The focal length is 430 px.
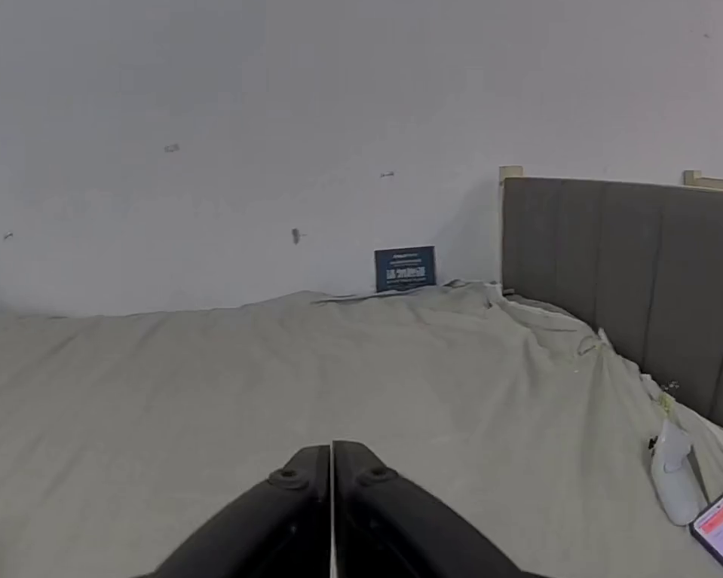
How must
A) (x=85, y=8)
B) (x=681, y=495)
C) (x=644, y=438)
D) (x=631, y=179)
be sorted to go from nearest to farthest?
1. (x=681, y=495)
2. (x=644, y=438)
3. (x=85, y=8)
4. (x=631, y=179)

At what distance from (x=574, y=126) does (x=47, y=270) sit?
1.752 m

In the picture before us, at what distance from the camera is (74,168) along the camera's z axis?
1.068m

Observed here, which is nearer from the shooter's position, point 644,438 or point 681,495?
point 681,495

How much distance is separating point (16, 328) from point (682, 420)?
1474 mm

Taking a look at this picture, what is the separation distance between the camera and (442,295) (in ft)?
3.613

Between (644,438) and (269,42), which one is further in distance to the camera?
(269,42)

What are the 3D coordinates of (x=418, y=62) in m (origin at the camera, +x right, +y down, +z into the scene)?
(0.168, -0.644, 1.105)

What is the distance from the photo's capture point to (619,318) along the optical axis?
24.74 inches

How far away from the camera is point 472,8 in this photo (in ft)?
3.524

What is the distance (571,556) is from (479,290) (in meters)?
0.805

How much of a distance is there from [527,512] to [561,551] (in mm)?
60

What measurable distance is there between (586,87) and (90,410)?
155.7cm

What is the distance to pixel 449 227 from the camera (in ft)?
4.051

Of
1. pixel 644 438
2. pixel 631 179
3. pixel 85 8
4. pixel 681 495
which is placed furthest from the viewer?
pixel 631 179

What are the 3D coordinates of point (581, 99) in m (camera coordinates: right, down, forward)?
(0.716, -0.594, 1.176)

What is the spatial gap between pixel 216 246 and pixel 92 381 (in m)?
0.583

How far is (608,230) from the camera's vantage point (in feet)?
2.128

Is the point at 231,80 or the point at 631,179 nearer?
the point at 231,80

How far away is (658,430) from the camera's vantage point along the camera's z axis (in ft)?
1.443

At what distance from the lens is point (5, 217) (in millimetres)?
1072

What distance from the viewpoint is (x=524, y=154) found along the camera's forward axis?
3.946 feet

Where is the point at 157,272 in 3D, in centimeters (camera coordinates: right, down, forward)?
(-60.4, -4.4, 117.5)
